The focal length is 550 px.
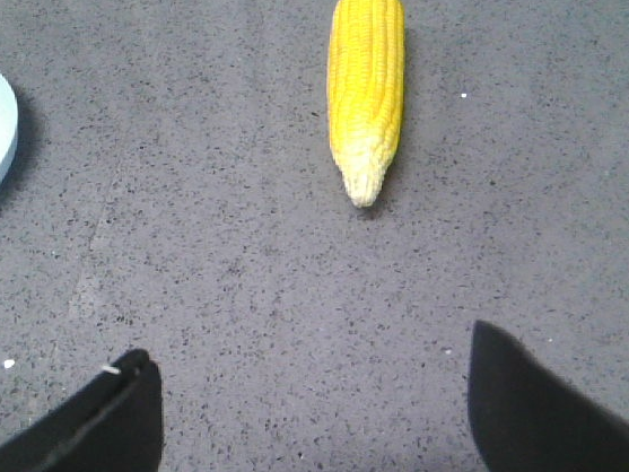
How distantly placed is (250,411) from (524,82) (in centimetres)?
29.7

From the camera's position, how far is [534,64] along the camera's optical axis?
41.2 cm

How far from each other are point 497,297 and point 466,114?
141mm

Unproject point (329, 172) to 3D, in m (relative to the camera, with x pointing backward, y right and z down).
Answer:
(-0.352, 0.009, -0.041)

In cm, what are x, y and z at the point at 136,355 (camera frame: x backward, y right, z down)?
(-10.9, -3.5, 2.3)

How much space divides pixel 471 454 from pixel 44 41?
0.405 metres

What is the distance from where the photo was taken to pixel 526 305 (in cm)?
30.0

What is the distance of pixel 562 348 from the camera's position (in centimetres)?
28.6

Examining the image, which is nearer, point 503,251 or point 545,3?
point 503,251

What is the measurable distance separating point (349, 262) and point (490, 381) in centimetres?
20.9

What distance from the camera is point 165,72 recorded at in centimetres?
40.3

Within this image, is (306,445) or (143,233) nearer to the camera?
(306,445)

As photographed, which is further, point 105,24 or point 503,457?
point 105,24

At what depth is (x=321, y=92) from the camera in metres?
0.395

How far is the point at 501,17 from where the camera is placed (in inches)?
17.50

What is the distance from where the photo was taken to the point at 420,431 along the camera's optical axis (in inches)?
10.31

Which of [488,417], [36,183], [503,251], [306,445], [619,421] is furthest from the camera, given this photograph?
[36,183]

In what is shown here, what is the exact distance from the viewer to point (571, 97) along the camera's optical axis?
0.393 meters

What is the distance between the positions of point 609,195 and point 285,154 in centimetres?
20.1

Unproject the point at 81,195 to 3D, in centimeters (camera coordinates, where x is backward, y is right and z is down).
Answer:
(-33.8, -14.1, -2.4)

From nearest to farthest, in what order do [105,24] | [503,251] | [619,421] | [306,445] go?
[619,421]
[306,445]
[503,251]
[105,24]

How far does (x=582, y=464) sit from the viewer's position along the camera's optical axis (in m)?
0.075

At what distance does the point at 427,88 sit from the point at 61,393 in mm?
300
